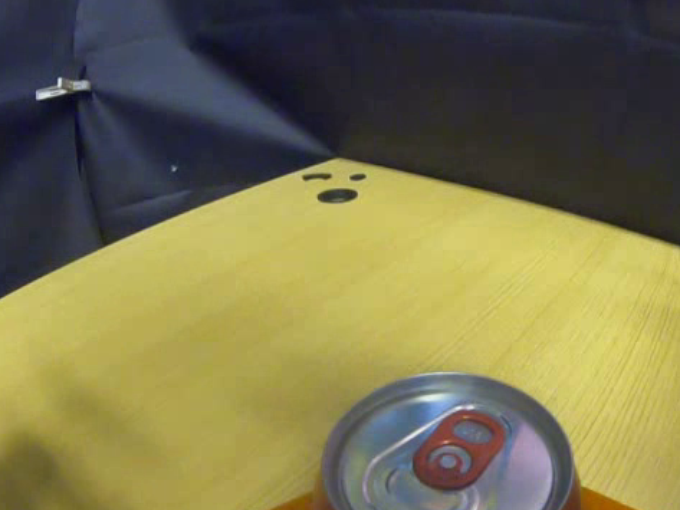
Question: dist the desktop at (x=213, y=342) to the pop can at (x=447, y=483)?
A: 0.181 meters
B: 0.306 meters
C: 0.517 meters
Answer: B

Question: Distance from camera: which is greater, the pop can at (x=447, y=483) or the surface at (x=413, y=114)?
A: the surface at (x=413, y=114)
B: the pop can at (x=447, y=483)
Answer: A

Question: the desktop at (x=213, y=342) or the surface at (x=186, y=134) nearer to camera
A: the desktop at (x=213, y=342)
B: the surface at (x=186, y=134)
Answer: A

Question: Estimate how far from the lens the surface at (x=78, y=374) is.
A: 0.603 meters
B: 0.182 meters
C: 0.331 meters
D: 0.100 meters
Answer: C

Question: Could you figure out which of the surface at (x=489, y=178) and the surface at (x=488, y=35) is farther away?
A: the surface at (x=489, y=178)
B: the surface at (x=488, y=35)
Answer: A

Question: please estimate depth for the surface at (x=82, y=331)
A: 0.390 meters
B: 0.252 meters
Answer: A

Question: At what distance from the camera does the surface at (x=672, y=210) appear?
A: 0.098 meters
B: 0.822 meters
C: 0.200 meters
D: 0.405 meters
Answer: D

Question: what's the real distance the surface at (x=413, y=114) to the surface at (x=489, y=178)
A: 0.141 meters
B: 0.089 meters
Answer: A

